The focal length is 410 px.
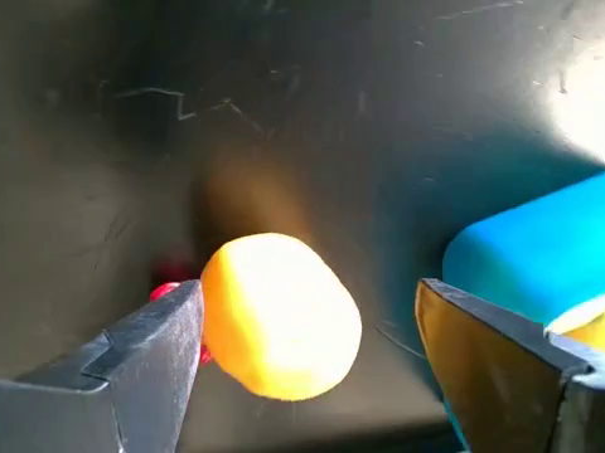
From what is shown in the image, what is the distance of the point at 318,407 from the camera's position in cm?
25.0

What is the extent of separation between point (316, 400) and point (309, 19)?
206 millimetres

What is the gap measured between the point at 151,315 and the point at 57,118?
0.085 m

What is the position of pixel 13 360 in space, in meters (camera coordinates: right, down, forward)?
(-0.122, 0.056, 0.163)

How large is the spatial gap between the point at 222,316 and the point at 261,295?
0.015m

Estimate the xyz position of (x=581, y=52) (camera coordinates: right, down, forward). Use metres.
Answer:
(0.120, -0.075, 0.182)

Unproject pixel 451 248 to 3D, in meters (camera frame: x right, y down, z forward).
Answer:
(0.074, 0.011, 0.208)

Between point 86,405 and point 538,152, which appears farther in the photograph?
point 538,152

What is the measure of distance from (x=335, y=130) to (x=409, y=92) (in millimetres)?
32

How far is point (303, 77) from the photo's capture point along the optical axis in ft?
0.480

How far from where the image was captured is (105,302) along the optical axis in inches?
6.49

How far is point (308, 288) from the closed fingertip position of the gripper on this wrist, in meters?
0.032

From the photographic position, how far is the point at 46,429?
0.137 ft

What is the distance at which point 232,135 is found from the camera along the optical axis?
0.148m

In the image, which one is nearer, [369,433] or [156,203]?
[156,203]

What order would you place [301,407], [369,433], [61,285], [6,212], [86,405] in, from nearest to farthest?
[86,405] < [6,212] < [61,285] < [301,407] < [369,433]

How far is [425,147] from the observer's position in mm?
180

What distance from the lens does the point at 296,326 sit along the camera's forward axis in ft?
0.432

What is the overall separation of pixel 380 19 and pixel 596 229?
0.416ft

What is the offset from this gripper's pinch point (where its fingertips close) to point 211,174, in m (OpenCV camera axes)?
(-0.039, -0.038, 0.043)

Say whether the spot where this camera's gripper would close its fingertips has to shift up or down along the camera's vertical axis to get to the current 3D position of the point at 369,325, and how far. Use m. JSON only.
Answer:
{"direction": "down", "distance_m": 0.036}

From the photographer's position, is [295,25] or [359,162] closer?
[295,25]

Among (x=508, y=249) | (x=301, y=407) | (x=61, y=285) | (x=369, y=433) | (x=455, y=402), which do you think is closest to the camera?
(x=455, y=402)

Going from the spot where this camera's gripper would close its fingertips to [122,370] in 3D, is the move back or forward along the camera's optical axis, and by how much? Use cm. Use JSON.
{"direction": "back", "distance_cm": 5.0}

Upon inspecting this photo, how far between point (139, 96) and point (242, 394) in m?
0.164

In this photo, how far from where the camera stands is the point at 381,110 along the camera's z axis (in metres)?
0.164

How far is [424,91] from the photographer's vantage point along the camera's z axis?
165 millimetres
